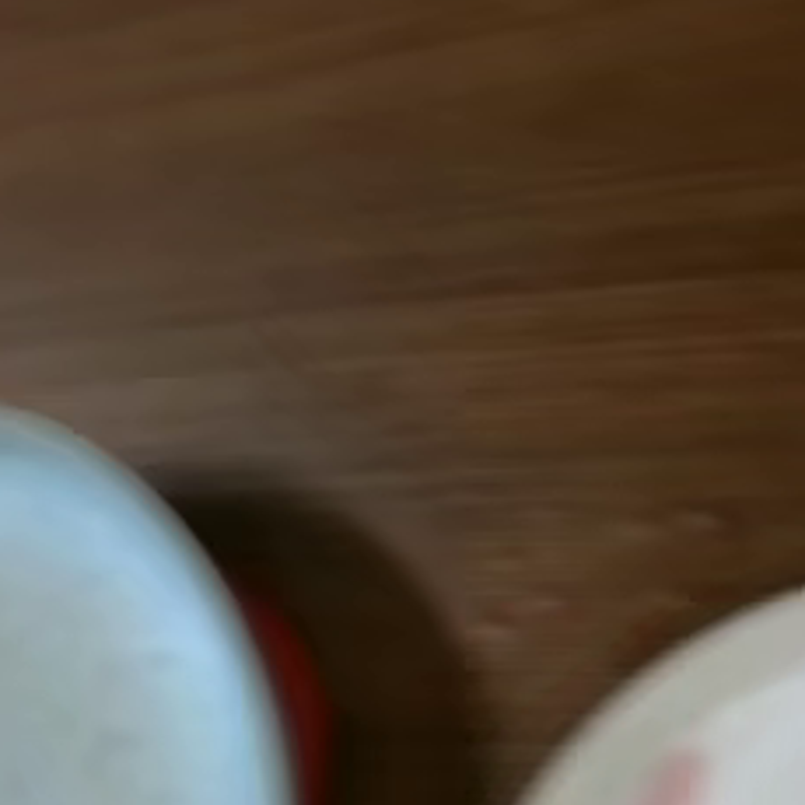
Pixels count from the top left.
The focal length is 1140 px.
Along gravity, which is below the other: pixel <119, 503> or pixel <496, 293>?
Pixel <496, 293>.
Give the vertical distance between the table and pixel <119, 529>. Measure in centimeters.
2.5 centimeters.
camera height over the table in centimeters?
23.3 centimeters.
